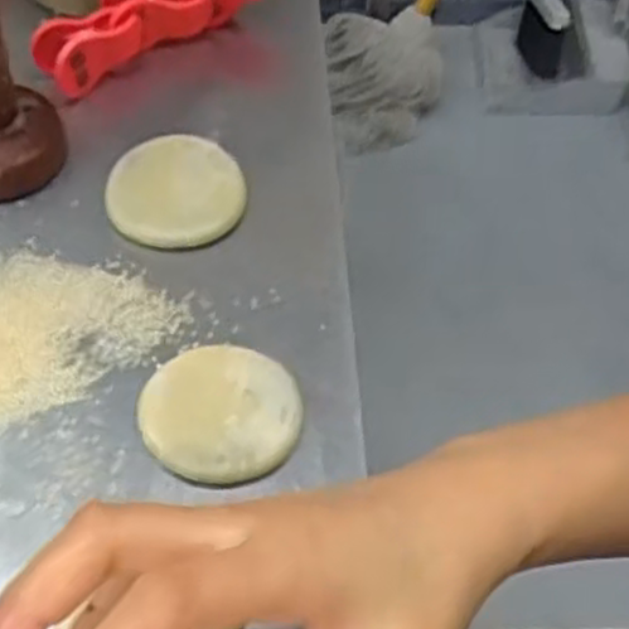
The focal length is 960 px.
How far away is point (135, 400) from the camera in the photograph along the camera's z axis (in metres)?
0.410

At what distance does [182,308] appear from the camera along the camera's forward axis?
44.3cm

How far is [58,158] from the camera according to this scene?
0.485 meters

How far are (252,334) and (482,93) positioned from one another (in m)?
1.372

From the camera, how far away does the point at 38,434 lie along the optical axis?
1.311ft

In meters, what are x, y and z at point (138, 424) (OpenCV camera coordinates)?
(-0.076, 0.047, 0.404)

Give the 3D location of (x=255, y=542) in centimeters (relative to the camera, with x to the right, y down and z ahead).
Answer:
(-1.5, 5.9, 24.2)

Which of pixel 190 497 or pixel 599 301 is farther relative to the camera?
pixel 599 301

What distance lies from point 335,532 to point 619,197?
1548 mm

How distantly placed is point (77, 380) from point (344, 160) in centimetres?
124.6

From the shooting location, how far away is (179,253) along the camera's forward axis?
461 mm

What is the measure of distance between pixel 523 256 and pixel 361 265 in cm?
27.4

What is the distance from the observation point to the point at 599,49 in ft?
5.710

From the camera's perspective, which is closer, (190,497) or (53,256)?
(190,497)

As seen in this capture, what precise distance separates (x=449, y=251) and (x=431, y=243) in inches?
1.29

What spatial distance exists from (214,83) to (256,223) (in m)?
0.115

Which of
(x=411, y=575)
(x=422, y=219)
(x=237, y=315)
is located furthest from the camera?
(x=422, y=219)

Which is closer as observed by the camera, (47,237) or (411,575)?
(411,575)

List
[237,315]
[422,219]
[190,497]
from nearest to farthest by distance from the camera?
1. [190,497]
2. [237,315]
3. [422,219]

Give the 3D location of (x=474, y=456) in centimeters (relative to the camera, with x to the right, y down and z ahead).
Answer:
(4.9, 4.5, 30.1)

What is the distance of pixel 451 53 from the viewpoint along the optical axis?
5.854ft

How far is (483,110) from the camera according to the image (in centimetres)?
169.9

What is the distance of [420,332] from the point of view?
1659 millimetres
